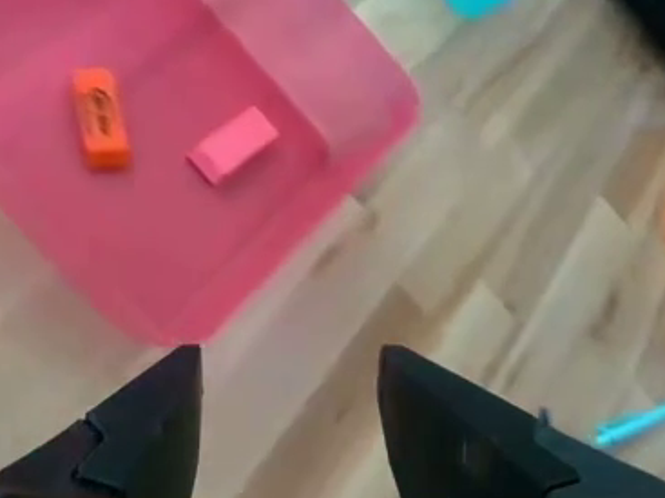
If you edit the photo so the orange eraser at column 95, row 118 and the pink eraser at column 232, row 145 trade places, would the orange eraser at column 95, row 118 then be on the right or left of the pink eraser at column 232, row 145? right
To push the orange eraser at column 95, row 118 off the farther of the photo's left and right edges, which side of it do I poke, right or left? left
